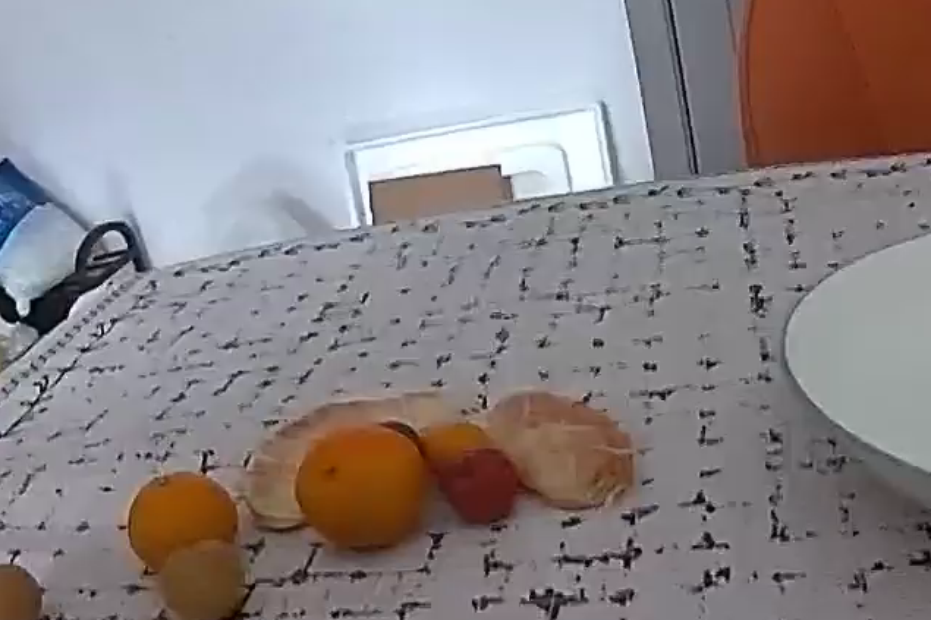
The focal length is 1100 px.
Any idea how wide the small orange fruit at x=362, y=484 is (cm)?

roughly 4.3cm

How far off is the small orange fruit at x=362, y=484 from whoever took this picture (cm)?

roughly 34.3cm

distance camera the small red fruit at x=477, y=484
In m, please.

roughly 0.351m

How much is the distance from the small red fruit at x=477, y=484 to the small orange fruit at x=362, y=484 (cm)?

roughly 3.7cm

